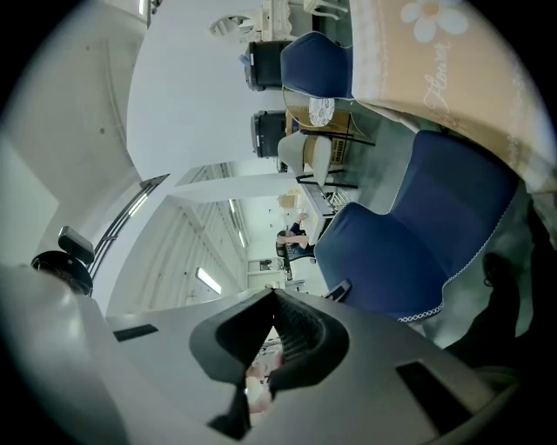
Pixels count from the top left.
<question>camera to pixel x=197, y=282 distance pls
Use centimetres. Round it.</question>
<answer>250 cm</answer>
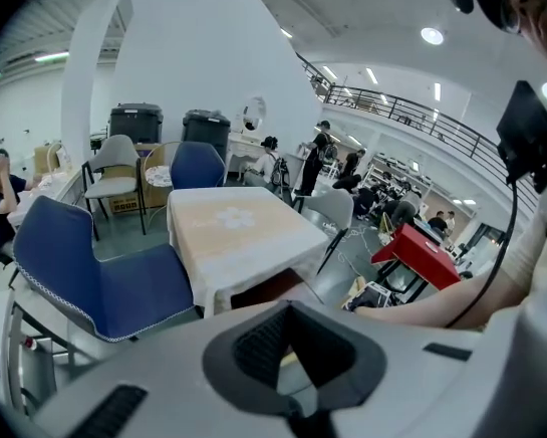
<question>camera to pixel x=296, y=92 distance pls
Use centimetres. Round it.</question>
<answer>264 cm</answer>
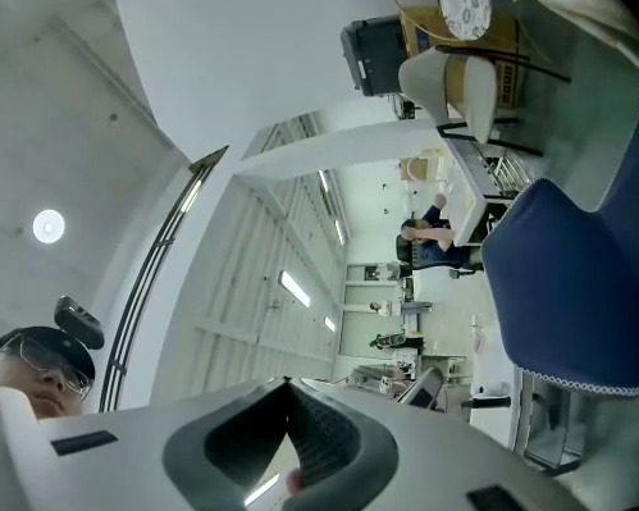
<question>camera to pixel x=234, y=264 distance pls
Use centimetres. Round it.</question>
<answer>213 cm</answer>
